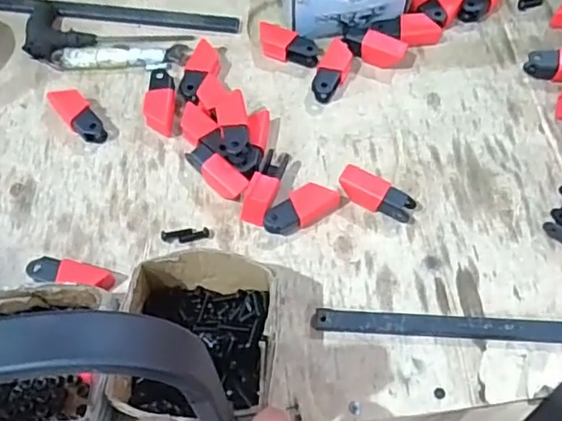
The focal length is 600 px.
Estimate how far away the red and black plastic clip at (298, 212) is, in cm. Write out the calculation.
Endpoints: (266, 231), (334, 190)
Actual span ≈ 8.7 cm
Span in the image = √((334 − 266)² + (231 − 190)²) = 79 px
Distance from the camera = focal length × actual span / span in the image = 600 × 8.7 / 79 = 66.1 cm
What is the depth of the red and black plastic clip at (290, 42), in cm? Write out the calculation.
Endpoints: (259, 33), (322, 54)
Actual span ≈ 8.4 cm
Span in the image = √((322 − 259)² + (54 − 33)²) = 66 px
Distance from the camera = focal length × actual span / span in the image = 600 × 8.4 / 66 = 76.4 cm
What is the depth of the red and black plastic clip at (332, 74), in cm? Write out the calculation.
Endpoints: (347, 45), (316, 100)
Actual span ≈ 7.9 cm
Span in the image = √((347 − 316)² + (100 − 45)²) = 63 px
Distance from the camera = focal length × actual span / span in the image = 600 × 7.9 / 63 = 75.2 cm
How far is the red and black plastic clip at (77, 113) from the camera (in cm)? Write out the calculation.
Endpoints: (58, 90), (103, 143)
Actual span ≈ 8.3 cm
Span in the image = √((103 − 58)² + (143 − 90)²) = 70 px
Distance from the camera = focal length × actual span / span in the image = 600 × 8.3 / 70 = 71.1 cm
